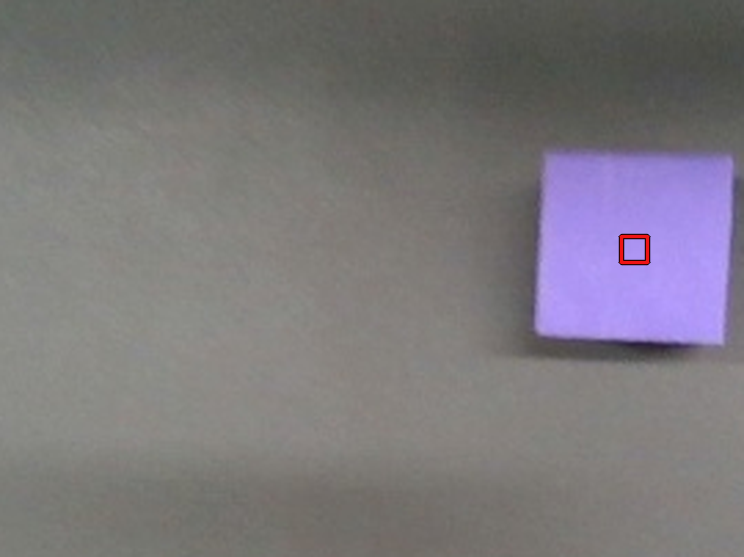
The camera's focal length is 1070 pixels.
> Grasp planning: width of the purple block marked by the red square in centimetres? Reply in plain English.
It's about 6.1cm across.
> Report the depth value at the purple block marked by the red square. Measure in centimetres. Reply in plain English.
34.1cm from the camera.
